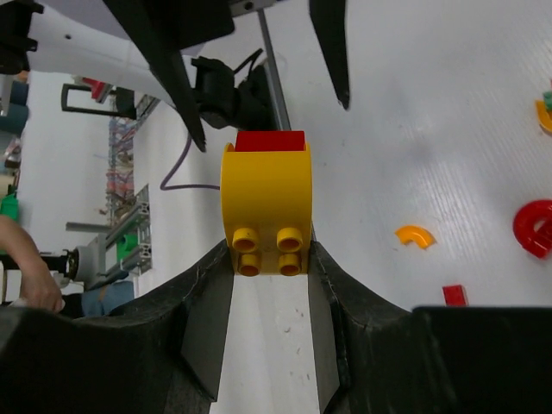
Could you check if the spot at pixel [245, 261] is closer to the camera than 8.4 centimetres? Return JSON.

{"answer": false}

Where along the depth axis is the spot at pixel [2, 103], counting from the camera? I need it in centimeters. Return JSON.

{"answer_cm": 100.7}

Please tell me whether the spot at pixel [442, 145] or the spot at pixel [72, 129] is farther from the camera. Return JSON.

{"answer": "spot at pixel [72, 129]"}

